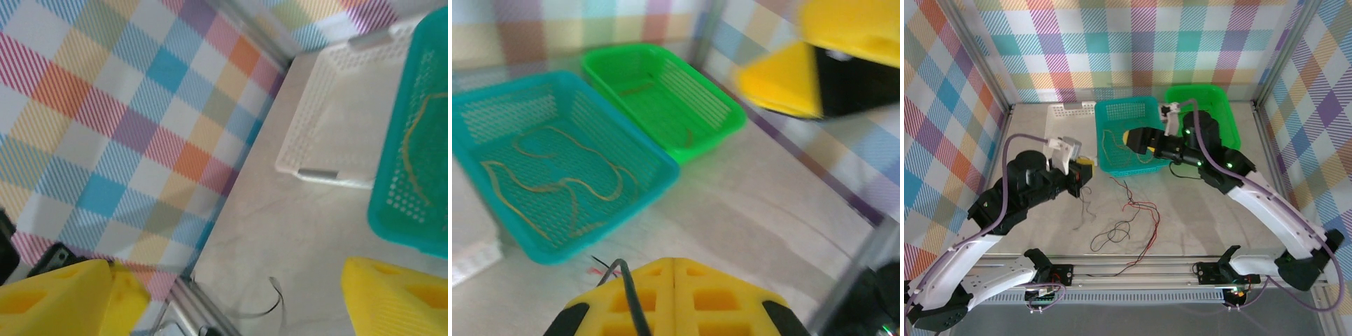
Measure the straight-line distance from pixel [691, 120] to pixel [600, 247]. In mm, please. Number only. -> 413
Report the depth value at pixel [607, 22]. In mm, please. Number only. -> 654
Say which is nearer to the lens: pixel [600, 247] or pixel [798, 217]. -> pixel [600, 247]
how far is pixel [869, 128] from pixel [607, 22] in real life
In mm, please. Number only. -> 682
Could you estimate how far pixel [687, 61] is from the camera, in mm? Number only. -> 950
What is the distance between the camera and pixel [823, 157], in mm? Number only. -> 764
From the camera, how far is pixel [869, 128], in mm? Number only. -> 657
